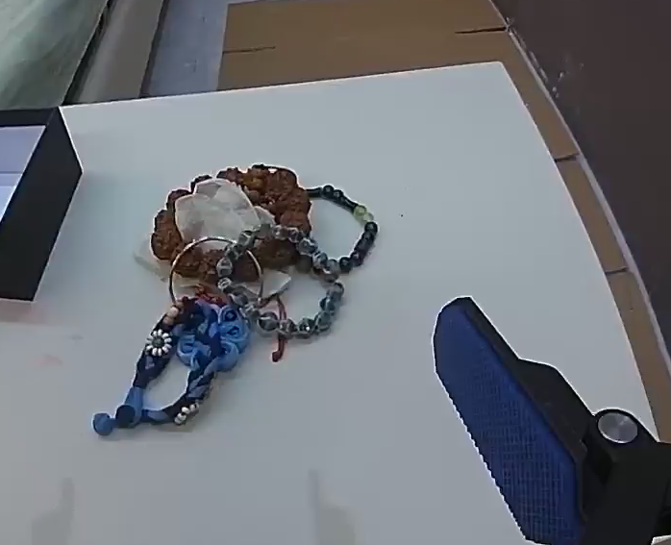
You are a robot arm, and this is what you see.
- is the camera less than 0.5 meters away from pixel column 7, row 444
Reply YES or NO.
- YES
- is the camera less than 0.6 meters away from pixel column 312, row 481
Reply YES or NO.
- YES
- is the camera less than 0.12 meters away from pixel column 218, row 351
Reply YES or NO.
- NO
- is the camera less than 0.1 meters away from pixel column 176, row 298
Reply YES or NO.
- NO
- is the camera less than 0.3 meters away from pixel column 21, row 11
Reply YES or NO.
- NO
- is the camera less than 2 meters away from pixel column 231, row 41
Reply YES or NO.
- YES
